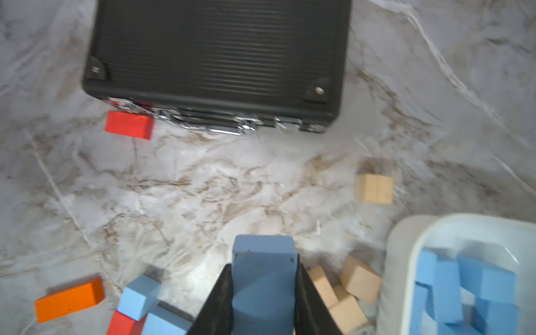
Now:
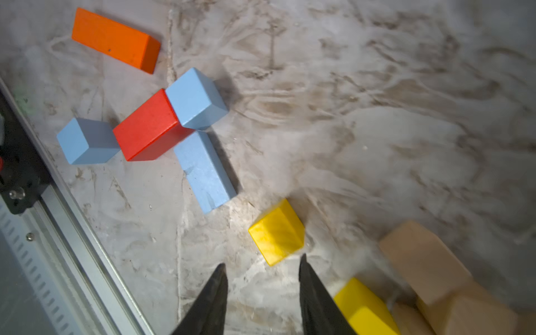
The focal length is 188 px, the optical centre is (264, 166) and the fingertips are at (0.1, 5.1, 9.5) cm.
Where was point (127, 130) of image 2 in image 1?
out of view
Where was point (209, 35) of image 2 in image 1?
[126, 252]
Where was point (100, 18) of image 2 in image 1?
[53, 296]
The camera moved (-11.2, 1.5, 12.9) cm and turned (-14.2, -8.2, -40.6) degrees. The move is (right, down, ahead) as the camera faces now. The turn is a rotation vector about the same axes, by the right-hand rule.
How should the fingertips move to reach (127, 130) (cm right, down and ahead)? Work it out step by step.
Same point in image 1: out of view, so can't triangulate
Depth ~ 15.4 cm
Right of the camera ~ -11.2 cm
Down from the camera ~ -2.8 cm
Offset = (right, down, depth) - fingertips = (-11.2, -2.8, 15.4) - (0.1, 5.1, 9.5) = (-11.3, -7.9, 5.9) cm
Would the fingertips close on that exact spot? no
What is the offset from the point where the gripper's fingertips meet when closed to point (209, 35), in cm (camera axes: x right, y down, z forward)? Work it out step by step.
Same point in image 1: (126, 252)
Lens distortion: small, but non-square pixels can throw off triangulation
Depth ~ 16.4 cm
Right of the camera ~ -4.8 cm
Down from the camera ~ -10.7 cm
Offset = (right, down, depth) - fingertips = (-4.8, -10.7, 16.4) - (0.1, 5.1, 9.5) = (-4.9, -15.8, 6.9) cm
Would the fingertips close on that exact spot? no
